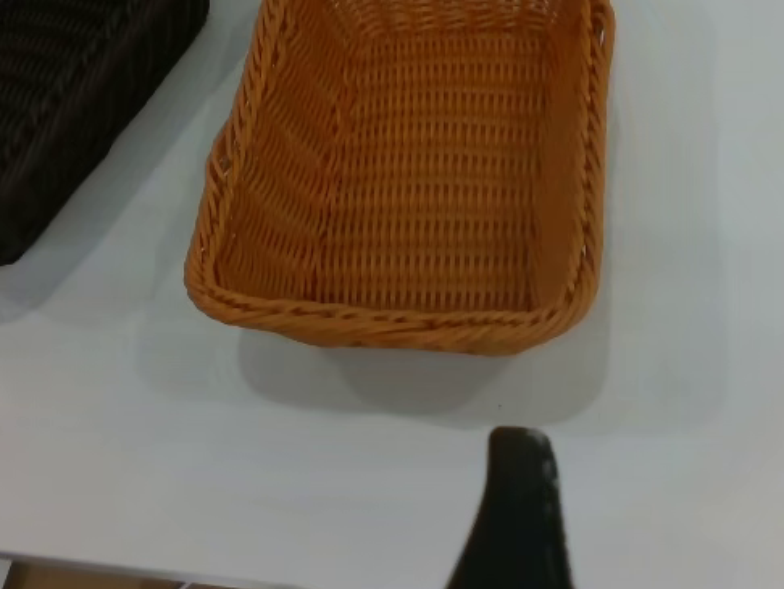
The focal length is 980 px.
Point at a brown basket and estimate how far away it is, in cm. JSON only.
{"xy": [404, 186], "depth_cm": 57.2}
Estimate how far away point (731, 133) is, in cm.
57.2
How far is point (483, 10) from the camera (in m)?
0.620
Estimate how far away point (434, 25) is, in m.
0.631
